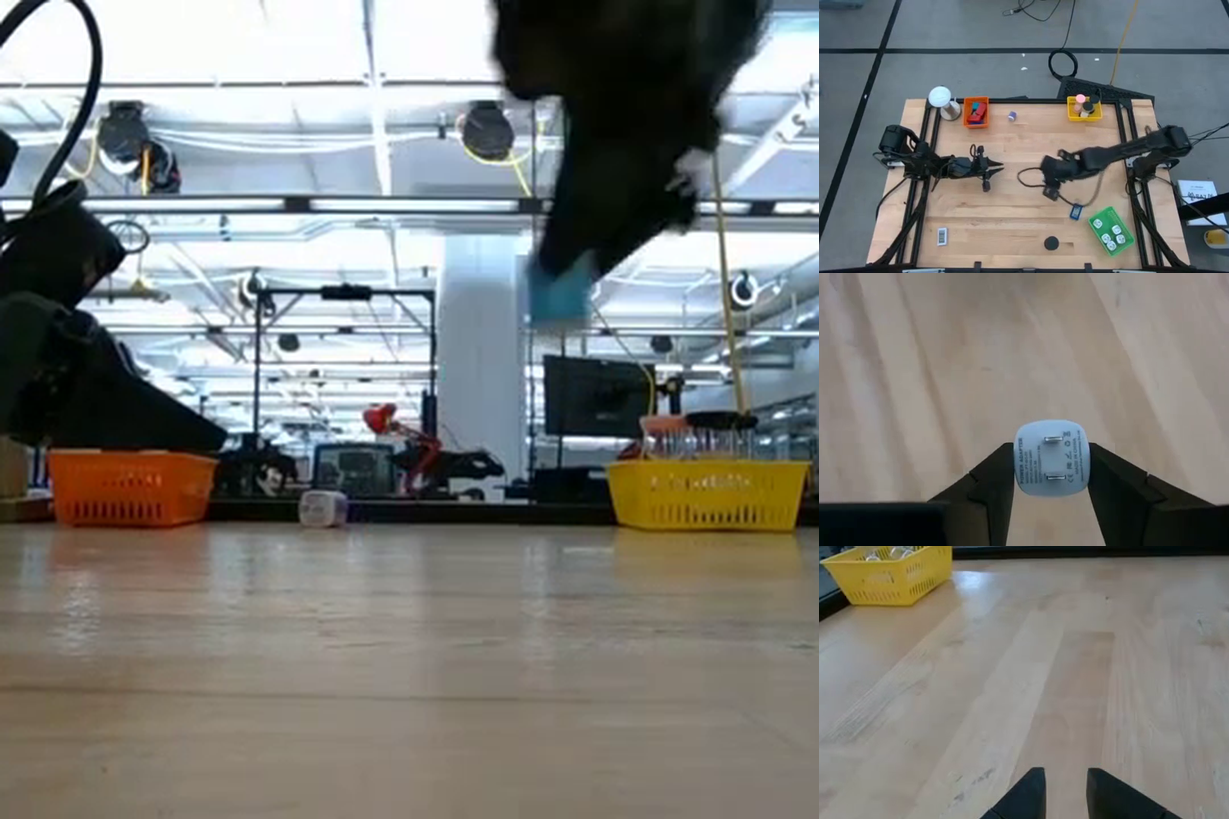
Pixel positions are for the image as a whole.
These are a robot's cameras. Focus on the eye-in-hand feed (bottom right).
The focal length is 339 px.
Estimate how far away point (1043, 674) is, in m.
0.272
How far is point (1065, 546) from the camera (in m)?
0.546
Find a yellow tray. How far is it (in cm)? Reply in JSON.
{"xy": [891, 570], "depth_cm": 39.0}
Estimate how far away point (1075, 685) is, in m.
0.255
